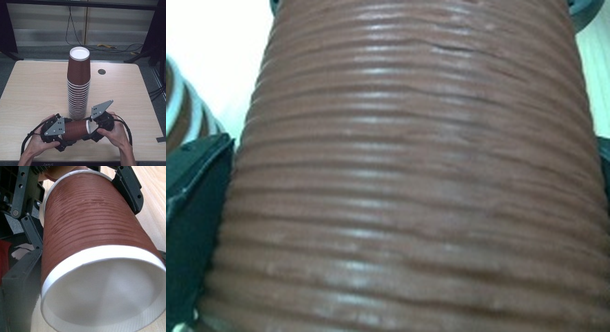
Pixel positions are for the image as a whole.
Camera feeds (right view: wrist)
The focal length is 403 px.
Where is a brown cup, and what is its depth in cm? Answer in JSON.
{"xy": [422, 135], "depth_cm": 5.6}
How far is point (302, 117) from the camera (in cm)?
6.4
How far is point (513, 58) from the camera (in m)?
0.064
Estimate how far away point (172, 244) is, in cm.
6.5
